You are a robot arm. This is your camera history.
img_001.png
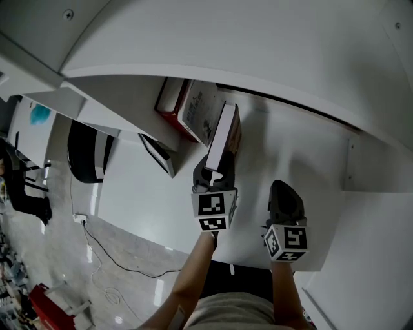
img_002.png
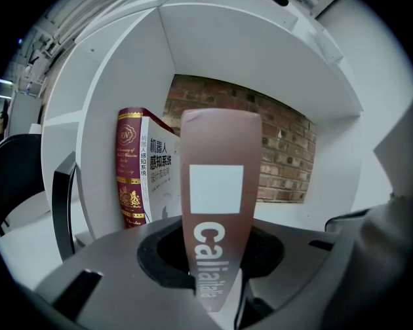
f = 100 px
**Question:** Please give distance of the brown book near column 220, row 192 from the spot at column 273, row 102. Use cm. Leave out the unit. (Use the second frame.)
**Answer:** 54.1

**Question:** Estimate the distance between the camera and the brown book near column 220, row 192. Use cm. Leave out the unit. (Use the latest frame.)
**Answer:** 5.1

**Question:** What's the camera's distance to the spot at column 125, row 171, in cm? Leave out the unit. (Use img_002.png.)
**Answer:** 12.3

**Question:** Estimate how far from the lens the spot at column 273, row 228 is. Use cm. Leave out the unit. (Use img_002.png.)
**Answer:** 5.4

